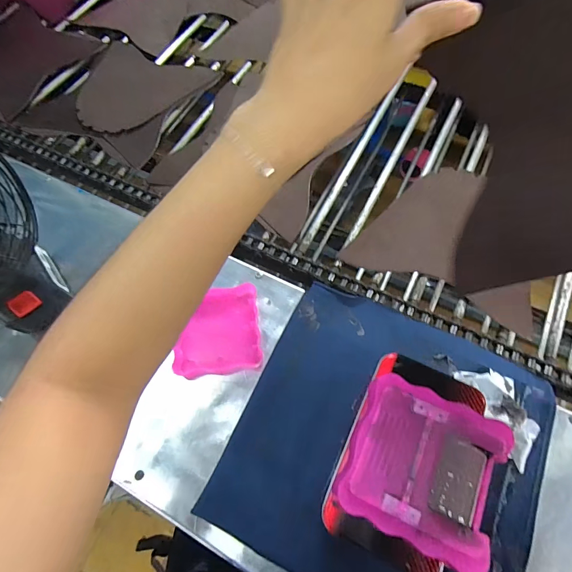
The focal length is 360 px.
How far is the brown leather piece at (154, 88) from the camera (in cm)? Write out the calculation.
Endpoints: (82, 85), (211, 84)
Actual span ≈ 24.8 cm
Apparent span = √((211 − 82)² + (85 − 84)²) = 129 px
Depth = focal length × actual span / apparent span = 360 × 24.8 / 129 = 69.2 cm
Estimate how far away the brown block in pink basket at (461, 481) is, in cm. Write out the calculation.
Endpoints: (466, 441), (448, 518)
Actual span ≈ 5.8 cm
Apparent span = √((466 − 448)² + (518 − 441)²) = 79 px
Depth = focal length × actual span / apparent span = 360 × 5.8 / 79 = 26.4 cm
